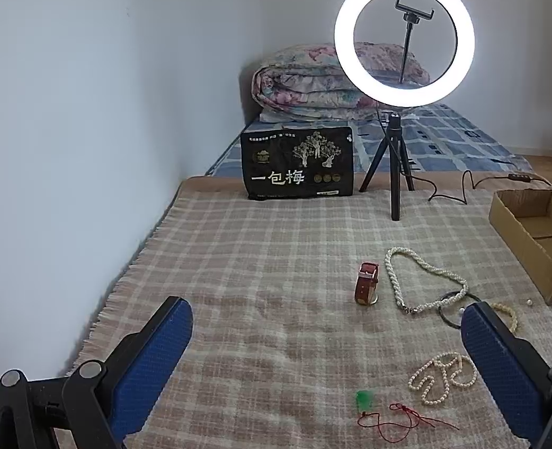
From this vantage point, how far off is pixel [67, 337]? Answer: About 15.2 inches.
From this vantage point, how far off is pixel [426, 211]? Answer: About 24.1 inches.
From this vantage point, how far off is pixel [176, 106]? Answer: About 29.1 inches.
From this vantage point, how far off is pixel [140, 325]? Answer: About 16.8 inches.
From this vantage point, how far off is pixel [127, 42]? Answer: About 19.7 inches.
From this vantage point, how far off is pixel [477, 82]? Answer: About 60.1 inches.
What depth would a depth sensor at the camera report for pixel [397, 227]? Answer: About 22.7 inches.
